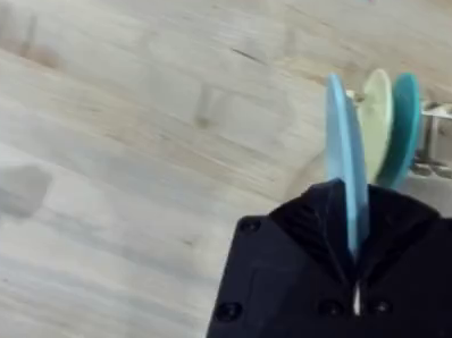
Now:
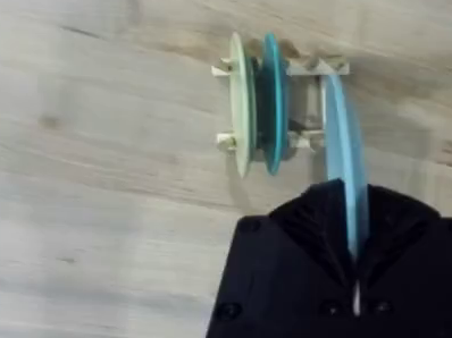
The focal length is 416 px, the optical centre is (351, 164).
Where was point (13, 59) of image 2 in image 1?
[187, 68]
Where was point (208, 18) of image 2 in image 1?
[347, 57]
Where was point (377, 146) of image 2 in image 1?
out of view
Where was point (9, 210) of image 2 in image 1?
[154, 191]
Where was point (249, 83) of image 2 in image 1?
[393, 111]
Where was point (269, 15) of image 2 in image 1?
[398, 60]
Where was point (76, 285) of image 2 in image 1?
[190, 267]
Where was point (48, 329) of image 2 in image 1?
[158, 302]
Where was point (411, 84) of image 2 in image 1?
out of view
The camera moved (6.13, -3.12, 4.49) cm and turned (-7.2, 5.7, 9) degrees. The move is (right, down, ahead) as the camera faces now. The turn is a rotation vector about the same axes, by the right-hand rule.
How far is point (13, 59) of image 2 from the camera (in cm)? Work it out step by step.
In image 1: (187, 68)
Lens distortion: small
Without the rotation = (187, 68) rotated by (7.2, -5.7, -9) degrees = (112, 38)
Shift in x = 112 - 13 = 99 px
Pixels from centre = 112 - 351 = -239 px
Depth = (focal length * move right - pixels from centre * move ahead) / shift = (416 * 6.13 - (-239) * 4.49) / 99 = (2550.08 - (-1073.11)) / 99 = 3623.19 / 99 = 36.6 cm
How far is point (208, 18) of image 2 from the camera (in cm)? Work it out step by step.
In image 1: (347, 57)
Lens distortion: small
Without the rotation = (347, 57) rotated by (7.2, -5.7, -9) degrees = (283, 4)
Shift in x = 283 - 208 = 75 px
Pixels from centre = 283 - 351 = -68 px
Depth = (focal length * move right - pixels from centre * move ahead) / shift = (416 * 6.13 - (-68) * 4.49) / 75 = (2550.08 - (-305.32)) / 75 = 2855.4 / 75 = 38.1 cm
